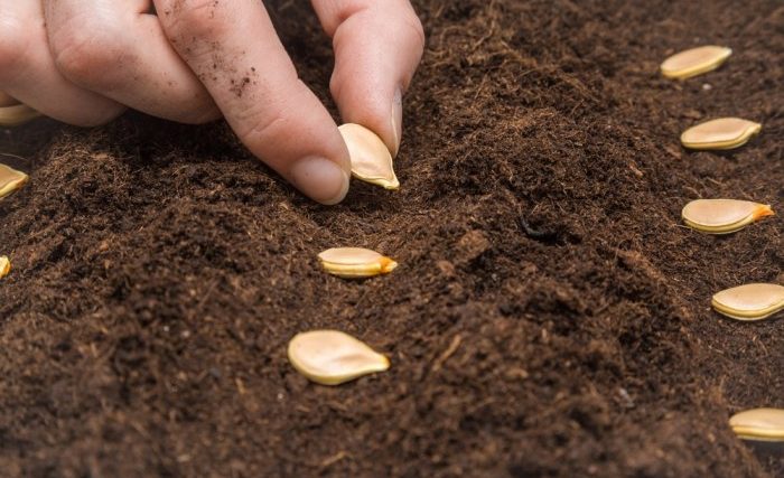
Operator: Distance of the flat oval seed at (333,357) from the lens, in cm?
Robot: It's 21.5 cm away.
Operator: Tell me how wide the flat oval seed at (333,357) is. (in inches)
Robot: Close to 0.4 in.
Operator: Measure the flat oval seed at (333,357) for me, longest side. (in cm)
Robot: Roughly 2.0 cm at its longest.
